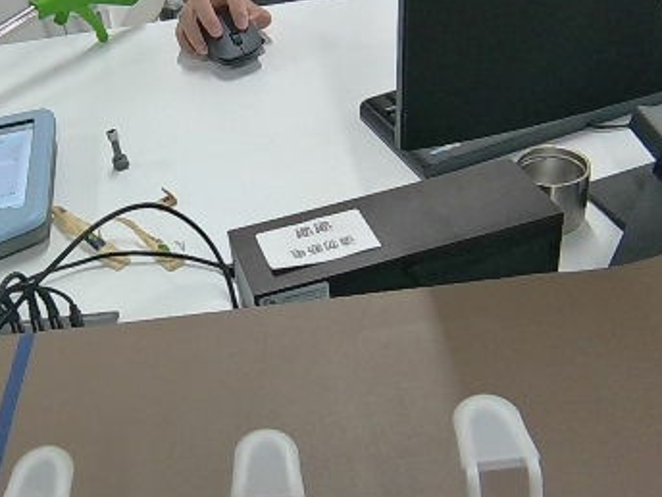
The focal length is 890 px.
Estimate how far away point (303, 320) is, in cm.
52.7
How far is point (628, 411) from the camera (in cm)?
44.0
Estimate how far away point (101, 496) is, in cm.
45.0
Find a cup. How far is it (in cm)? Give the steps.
Pixel: (557, 168)
Edges: (543, 146), (584, 210)
Size in the image = √((584 - 543)² + (210 - 146)²) = 76 px
True size ≈ 6.1 cm
Depth = focal length · true size / size in the image = 890 · 6.1 / 76 = 71.4 cm
